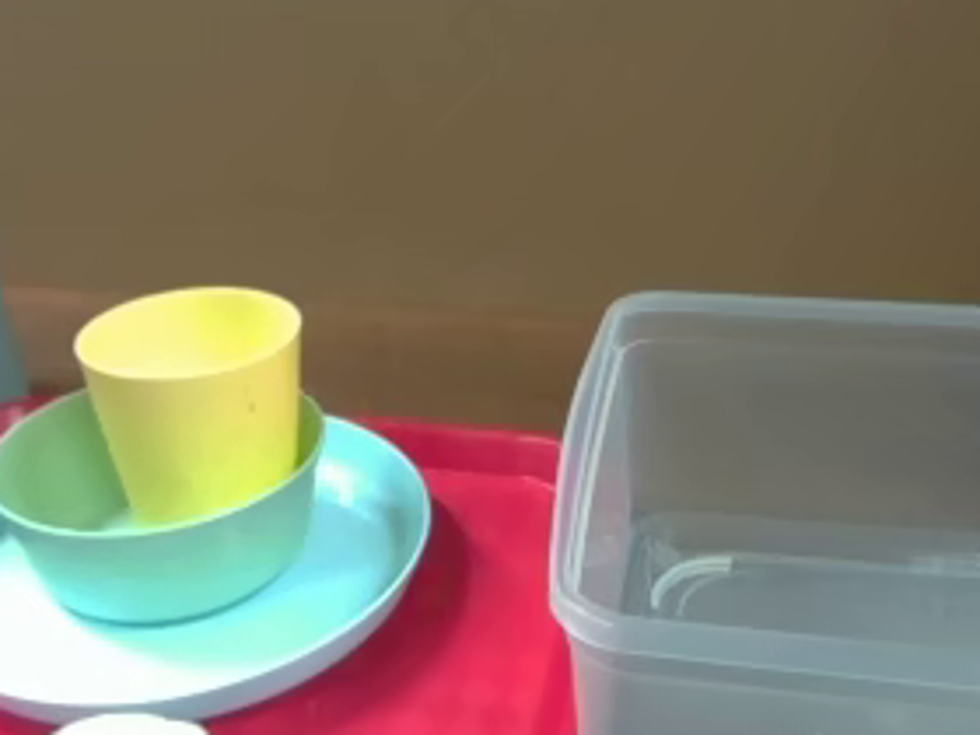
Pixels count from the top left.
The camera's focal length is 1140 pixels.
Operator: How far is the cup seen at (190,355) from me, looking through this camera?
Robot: about 39.8 cm
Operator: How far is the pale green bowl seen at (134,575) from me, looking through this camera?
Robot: about 36.1 cm
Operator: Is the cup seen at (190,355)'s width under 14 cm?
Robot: yes
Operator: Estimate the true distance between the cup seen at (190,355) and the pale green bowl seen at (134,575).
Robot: about 8.0 cm
